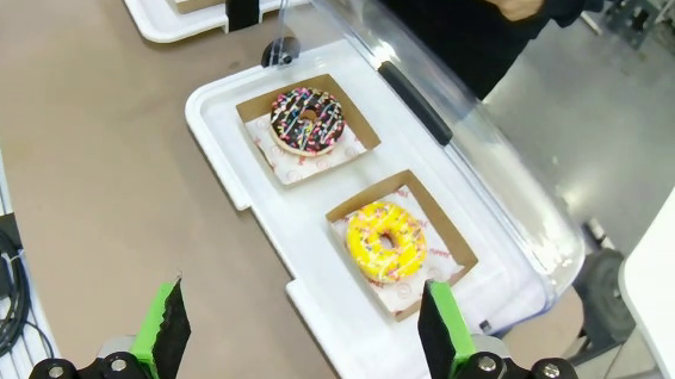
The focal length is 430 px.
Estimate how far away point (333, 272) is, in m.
0.46
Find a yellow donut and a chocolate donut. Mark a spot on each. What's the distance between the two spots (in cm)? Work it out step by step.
Yellow donut: pixel (386, 261), depth ~ 44.3 cm
Chocolate donut: pixel (308, 116), depth ~ 53.0 cm
Gap across the image ~ 18.2 cm
Depth gap = 53.0 - 44.3 = 8.7 cm
Straight-line distance = sqrt(gap across the image**2 + depth gap**2) = sqrt(18.2**2 + 8.7**2) = 20.2 cm
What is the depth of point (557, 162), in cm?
178.1
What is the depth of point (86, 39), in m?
0.61
